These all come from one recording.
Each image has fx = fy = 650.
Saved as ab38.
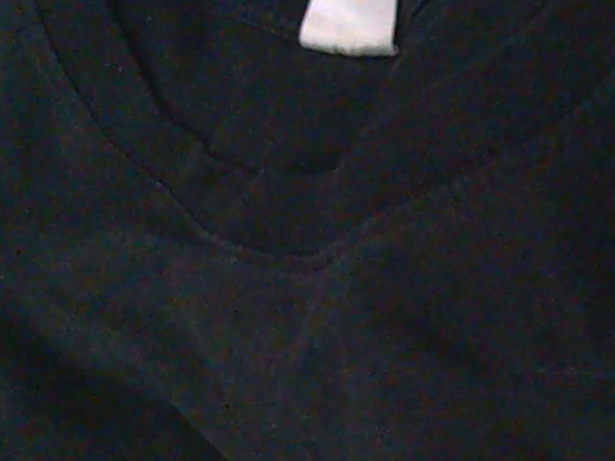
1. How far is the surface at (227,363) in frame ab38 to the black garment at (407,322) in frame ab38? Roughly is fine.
6 cm
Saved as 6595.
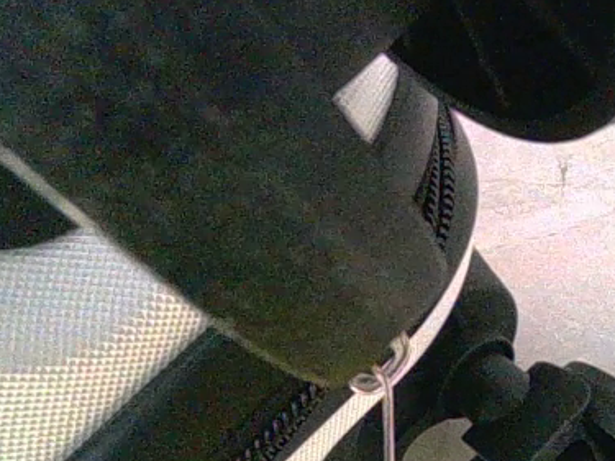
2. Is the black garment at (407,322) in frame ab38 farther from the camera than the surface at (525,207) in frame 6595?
no
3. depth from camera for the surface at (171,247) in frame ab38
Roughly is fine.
18 cm
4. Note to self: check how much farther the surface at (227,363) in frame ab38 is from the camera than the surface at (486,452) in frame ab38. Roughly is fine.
4 cm
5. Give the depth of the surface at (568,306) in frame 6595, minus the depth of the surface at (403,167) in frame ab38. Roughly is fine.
8 cm
